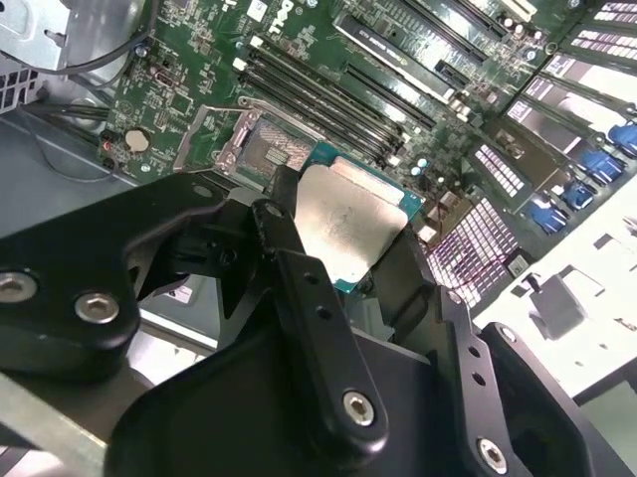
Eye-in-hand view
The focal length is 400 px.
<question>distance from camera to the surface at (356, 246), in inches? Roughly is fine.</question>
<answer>6in or so.</answer>
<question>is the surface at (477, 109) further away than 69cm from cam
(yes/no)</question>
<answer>no</answer>
